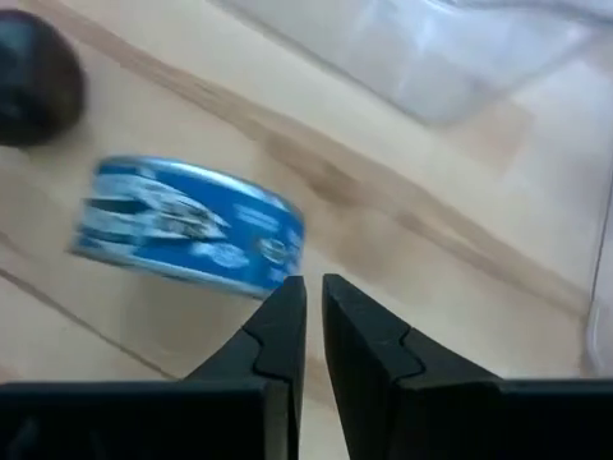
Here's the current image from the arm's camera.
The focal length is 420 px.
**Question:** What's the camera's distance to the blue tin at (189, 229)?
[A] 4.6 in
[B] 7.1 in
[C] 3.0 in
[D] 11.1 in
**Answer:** [A] 4.6 in

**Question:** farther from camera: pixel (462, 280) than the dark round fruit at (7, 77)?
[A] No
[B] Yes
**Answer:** [B] Yes

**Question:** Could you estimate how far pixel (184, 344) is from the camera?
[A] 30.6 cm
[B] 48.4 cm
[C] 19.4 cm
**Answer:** [C] 19.4 cm

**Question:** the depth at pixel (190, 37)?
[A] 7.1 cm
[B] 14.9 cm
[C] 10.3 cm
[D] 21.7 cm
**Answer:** [D] 21.7 cm

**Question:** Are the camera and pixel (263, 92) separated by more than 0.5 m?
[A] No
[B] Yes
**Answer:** [A] No

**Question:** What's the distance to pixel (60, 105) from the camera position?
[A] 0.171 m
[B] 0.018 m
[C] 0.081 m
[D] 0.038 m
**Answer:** [A] 0.171 m

